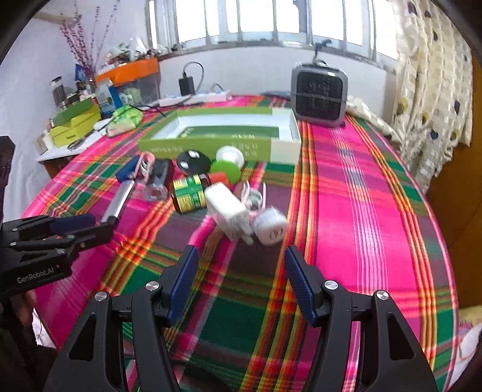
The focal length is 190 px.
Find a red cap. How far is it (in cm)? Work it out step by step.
Position in the image: (216, 177)
Endpoints: (207, 175), (228, 180)
Apparent span = sqrt((228 - 207)^2 + (180 - 175)^2) = 22 px
Real span: about 2.1 cm
Depth = focal length * real span / apparent span = 190 * 2.1 / 22 = 18.1 cm
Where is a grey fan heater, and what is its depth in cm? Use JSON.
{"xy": [318, 86], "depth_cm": 28.3}
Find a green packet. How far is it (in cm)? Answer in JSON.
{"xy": [128, 117], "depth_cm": 38.4}
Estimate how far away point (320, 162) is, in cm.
23.8
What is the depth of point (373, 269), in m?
0.121
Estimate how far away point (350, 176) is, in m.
0.214
